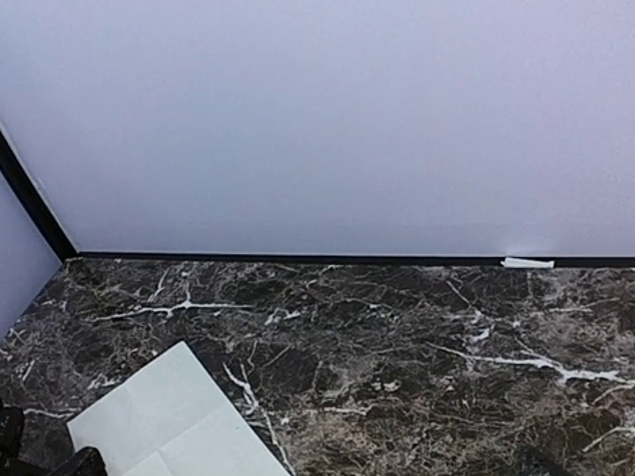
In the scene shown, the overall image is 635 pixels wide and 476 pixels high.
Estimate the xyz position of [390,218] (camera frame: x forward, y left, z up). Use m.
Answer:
(0.560, -0.089, 0.024)

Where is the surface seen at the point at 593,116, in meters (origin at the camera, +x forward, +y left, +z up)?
(0.396, -0.275, 0.121)

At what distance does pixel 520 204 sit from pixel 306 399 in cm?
31.5

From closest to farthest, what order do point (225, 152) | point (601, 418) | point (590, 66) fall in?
1. point (601, 418)
2. point (590, 66)
3. point (225, 152)

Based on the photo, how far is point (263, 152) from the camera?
55.3 cm

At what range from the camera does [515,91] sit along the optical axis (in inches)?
16.16

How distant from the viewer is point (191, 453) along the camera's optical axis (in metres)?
0.421

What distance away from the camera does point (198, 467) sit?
40.8 cm

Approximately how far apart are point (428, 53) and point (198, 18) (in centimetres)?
24.8

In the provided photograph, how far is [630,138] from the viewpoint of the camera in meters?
0.394

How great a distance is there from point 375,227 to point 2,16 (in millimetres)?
621

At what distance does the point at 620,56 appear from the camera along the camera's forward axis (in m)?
0.348

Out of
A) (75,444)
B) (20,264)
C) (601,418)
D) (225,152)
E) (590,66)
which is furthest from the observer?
(20,264)

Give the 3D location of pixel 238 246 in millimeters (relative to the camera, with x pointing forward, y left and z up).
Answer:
(681, 116, -13)

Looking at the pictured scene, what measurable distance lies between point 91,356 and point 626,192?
69.7 centimetres

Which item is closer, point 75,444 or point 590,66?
point 590,66

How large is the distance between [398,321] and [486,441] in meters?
0.171

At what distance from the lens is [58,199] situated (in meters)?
0.754

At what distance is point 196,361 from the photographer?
1.709 ft

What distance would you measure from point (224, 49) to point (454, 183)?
29.4cm

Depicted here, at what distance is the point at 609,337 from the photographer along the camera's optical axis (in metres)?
0.394

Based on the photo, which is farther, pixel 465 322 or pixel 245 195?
pixel 245 195

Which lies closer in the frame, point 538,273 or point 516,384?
point 516,384
